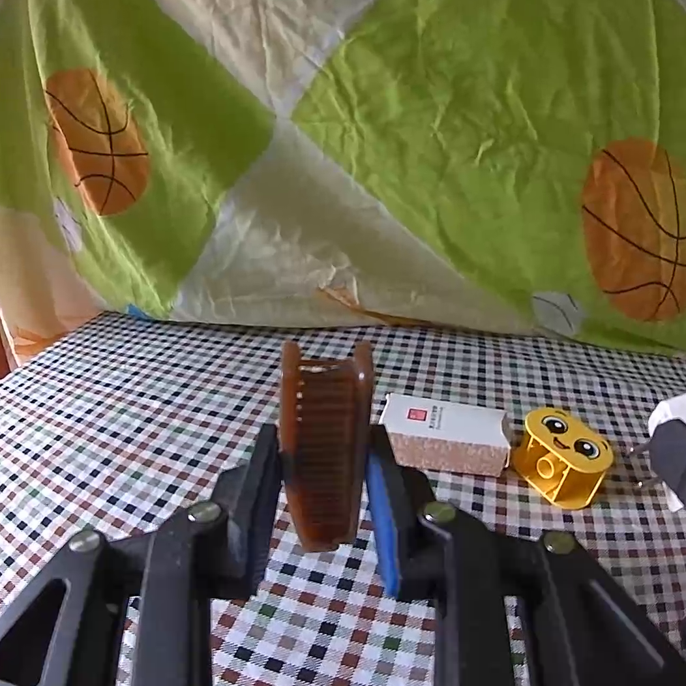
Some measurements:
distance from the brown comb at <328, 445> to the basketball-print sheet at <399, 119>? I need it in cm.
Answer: 25.9 centimeters.
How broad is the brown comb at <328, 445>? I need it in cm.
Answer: 2.4 centimeters.
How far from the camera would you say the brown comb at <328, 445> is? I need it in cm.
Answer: 10.4 centimeters.
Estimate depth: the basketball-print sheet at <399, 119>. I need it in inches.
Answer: 10.5 inches.
